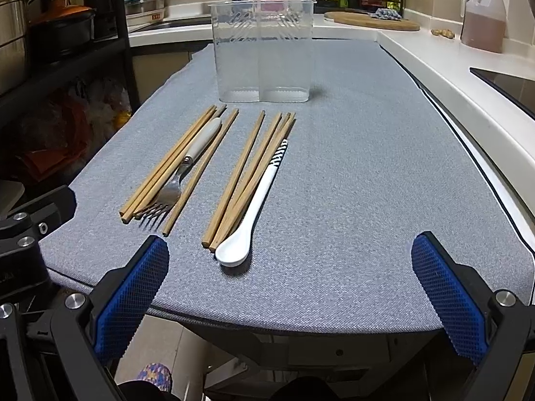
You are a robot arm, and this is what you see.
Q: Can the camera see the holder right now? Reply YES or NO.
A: YES
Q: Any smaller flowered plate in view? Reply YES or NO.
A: NO
